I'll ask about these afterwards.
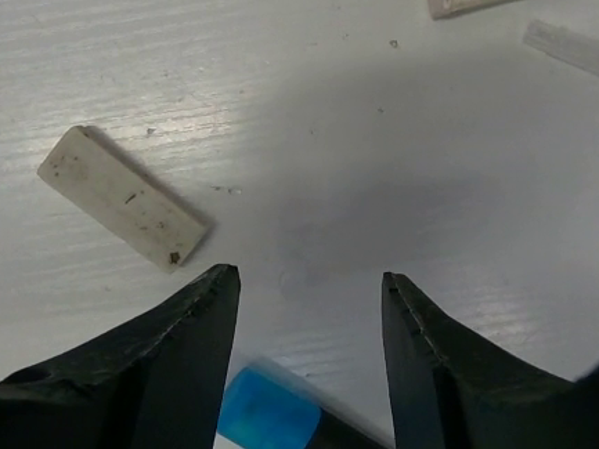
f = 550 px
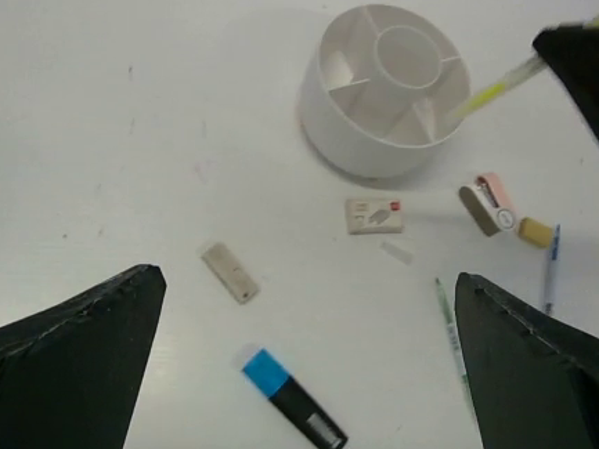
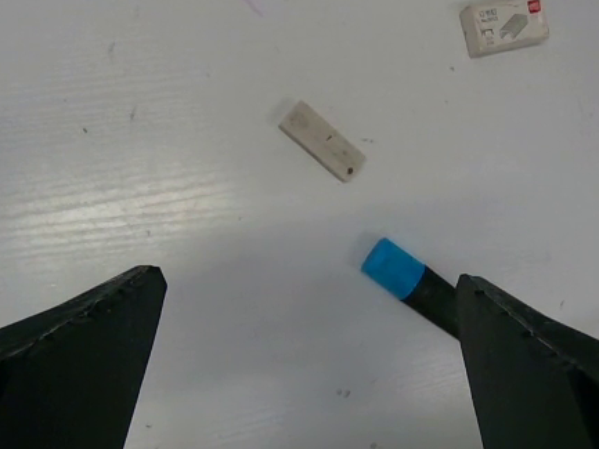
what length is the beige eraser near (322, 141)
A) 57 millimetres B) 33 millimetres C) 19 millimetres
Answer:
A
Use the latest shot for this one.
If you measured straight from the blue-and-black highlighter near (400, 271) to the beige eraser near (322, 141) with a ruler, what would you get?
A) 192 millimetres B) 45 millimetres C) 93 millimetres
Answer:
C
